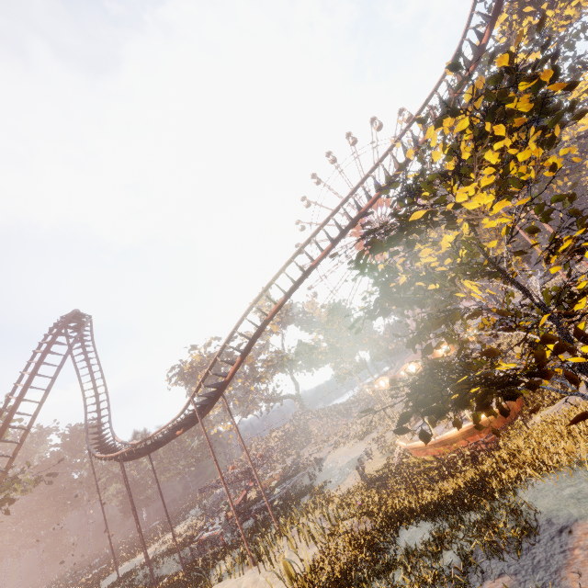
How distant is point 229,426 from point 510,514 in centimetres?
6236

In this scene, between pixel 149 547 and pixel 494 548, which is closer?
pixel 494 548

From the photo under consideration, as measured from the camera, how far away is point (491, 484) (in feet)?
29.0

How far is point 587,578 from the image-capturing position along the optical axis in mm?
4863

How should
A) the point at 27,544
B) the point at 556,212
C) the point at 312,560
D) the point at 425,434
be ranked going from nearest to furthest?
the point at 425,434 → the point at 312,560 → the point at 556,212 → the point at 27,544

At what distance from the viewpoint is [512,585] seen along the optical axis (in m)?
5.43

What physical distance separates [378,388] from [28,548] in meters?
101

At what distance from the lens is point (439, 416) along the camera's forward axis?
3.28 m

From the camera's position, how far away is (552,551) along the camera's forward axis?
568 centimetres

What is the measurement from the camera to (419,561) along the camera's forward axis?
23.1ft

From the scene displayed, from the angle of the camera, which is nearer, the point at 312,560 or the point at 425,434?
the point at 425,434

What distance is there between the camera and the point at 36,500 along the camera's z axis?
236 ft

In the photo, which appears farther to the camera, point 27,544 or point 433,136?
point 27,544

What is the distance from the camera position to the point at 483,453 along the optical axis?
13.0m

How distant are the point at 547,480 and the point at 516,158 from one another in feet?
27.6

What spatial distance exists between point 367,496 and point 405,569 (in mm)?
10677

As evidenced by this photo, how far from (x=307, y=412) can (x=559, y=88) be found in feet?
218

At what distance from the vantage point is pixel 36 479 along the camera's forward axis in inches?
1047

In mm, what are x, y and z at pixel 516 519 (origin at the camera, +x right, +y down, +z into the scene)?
(5183, 5247, 6840)

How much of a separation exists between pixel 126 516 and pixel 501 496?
71.0m

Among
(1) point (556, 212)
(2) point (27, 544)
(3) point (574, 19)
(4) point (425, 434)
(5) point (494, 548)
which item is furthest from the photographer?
(2) point (27, 544)

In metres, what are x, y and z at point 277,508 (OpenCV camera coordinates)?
(-1.33, 16.77, 22.98)

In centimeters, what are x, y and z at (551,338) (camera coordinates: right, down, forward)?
(287, 50, 328)
